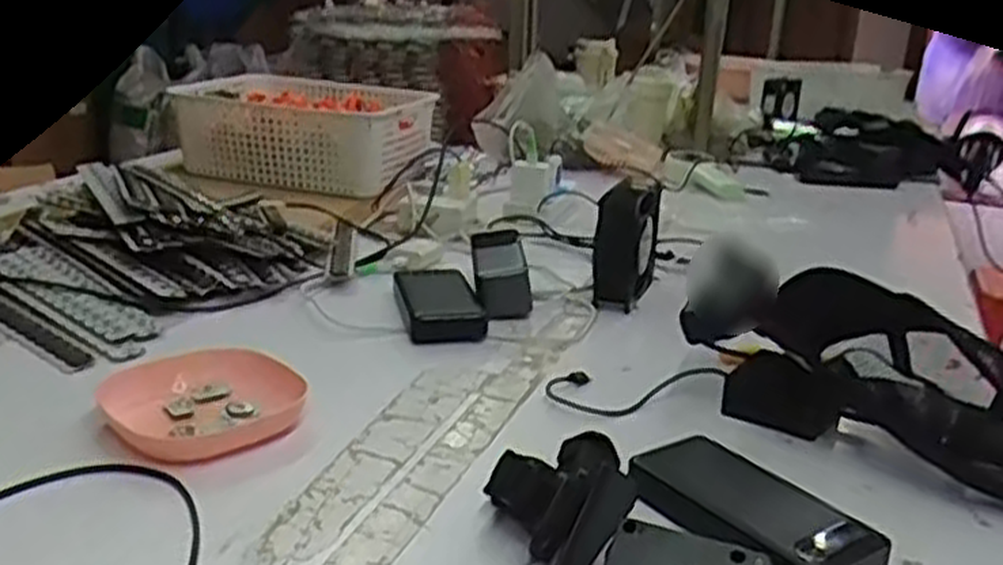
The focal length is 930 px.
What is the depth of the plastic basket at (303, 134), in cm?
152.3
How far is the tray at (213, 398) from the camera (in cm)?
70.4
